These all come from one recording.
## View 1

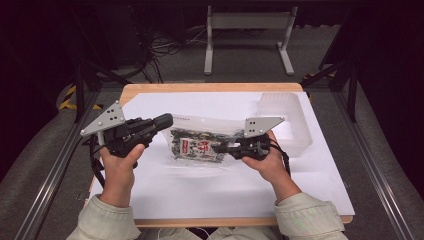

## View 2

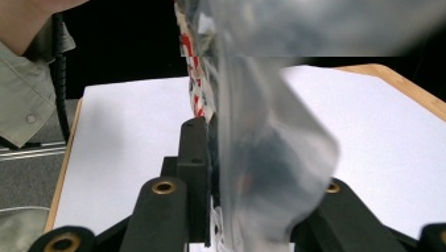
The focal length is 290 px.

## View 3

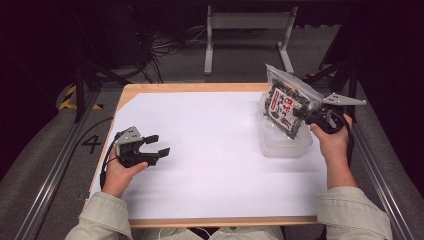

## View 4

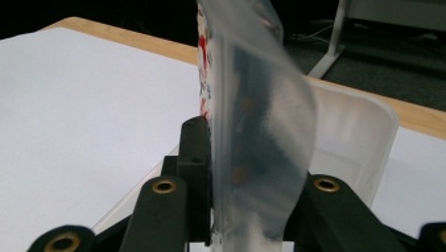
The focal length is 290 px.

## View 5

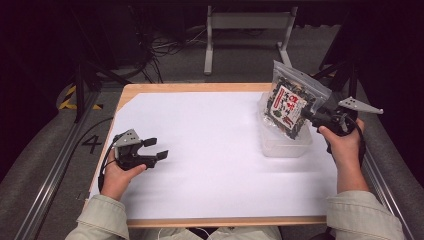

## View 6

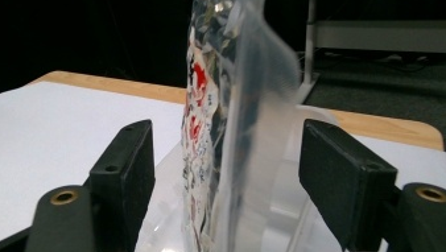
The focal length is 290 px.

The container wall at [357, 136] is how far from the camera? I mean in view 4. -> 22.4 centimeters
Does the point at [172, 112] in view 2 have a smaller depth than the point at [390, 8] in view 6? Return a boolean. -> true
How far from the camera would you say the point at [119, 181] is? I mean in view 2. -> 30.1 centimeters
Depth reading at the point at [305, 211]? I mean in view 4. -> 7.2 centimeters
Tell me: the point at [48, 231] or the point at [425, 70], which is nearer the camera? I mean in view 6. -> the point at [48, 231]
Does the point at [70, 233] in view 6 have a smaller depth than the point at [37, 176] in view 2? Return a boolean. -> true
